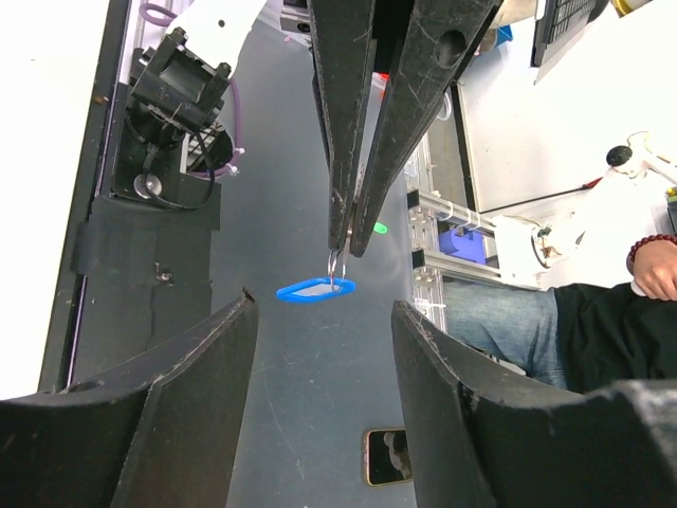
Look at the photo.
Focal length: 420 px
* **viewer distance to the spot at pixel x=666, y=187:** 1712 millimeters.
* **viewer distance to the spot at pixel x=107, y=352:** 410 millimeters.
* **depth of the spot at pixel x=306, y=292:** 186 millimeters.
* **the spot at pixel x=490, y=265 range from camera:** 918 millimeters.
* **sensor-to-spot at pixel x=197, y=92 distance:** 389 millimeters.
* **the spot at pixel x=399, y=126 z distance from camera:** 127 millimeters.
